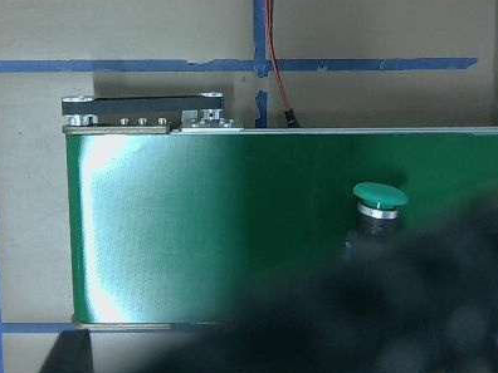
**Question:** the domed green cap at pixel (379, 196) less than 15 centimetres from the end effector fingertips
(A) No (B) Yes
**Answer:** (A) No

